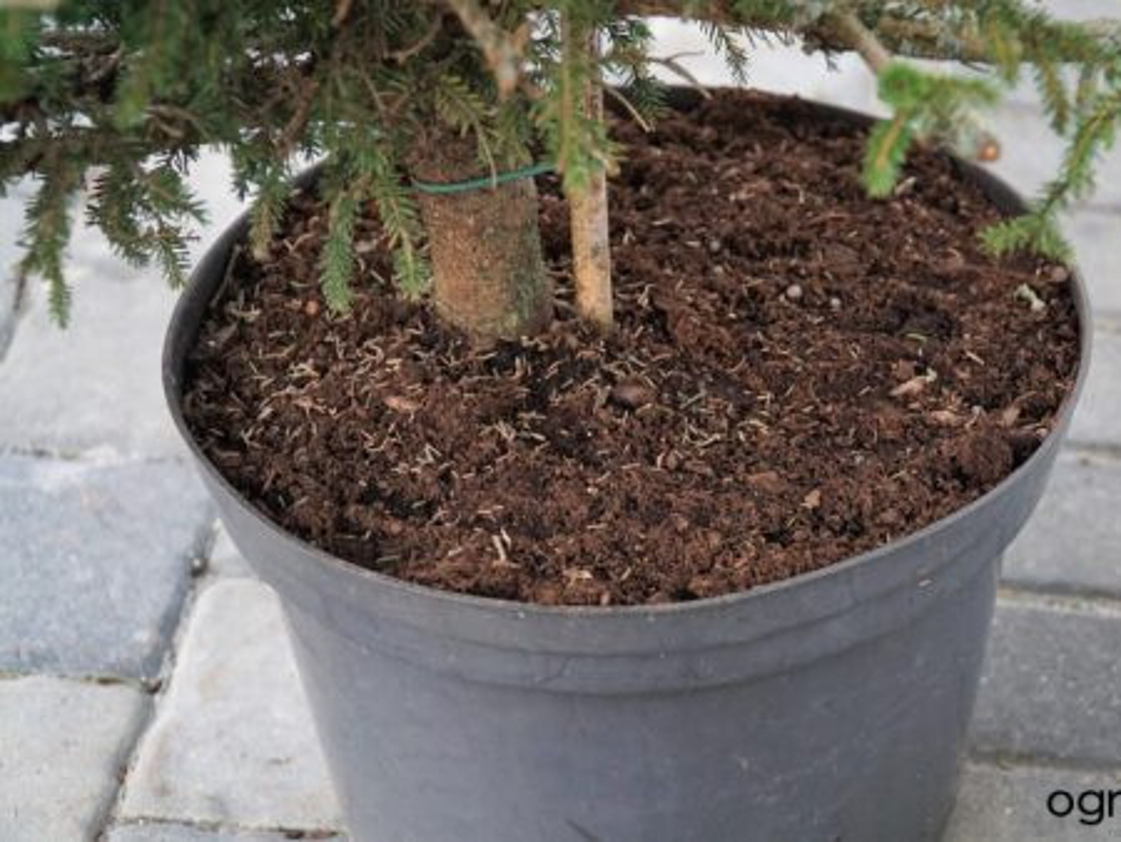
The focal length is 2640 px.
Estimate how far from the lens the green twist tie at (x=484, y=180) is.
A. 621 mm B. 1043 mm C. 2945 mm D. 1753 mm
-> B. 1043 mm
